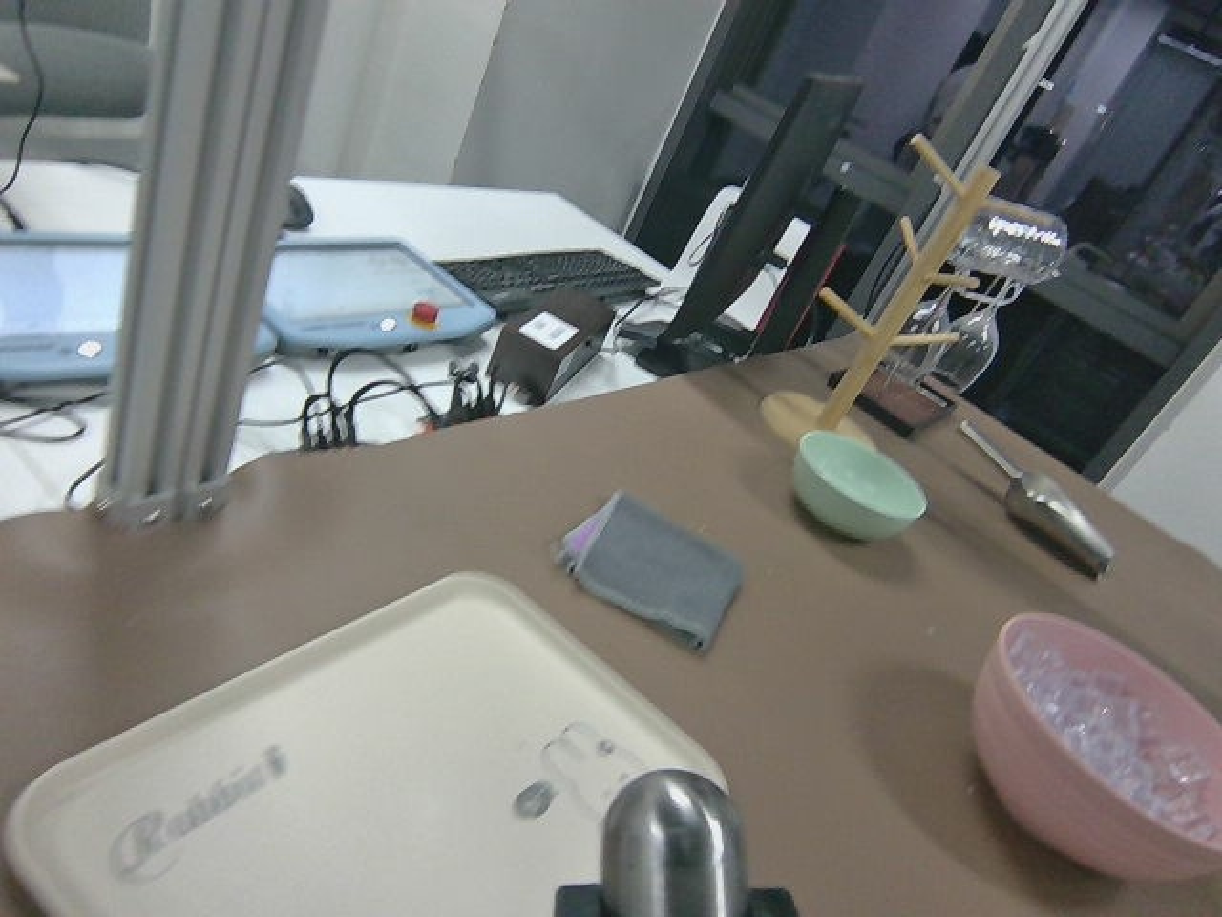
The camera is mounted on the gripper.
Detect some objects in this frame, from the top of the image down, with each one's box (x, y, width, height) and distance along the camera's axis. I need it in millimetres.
black computer monitor: [636, 73, 225, 301], 920 mm
black power adapter box: [489, 288, 126, 115], 795 mm
metal ice scoop: [960, 420, 155, 155], 871 mm
green bowl: [792, 430, 134, 111], 724 mm
gray cloth: [559, 491, 184, 160], 561 mm
white plastic tray: [4, 573, 720, 344], 414 mm
pink bowl: [972, 613, 250, 268], 476 mm

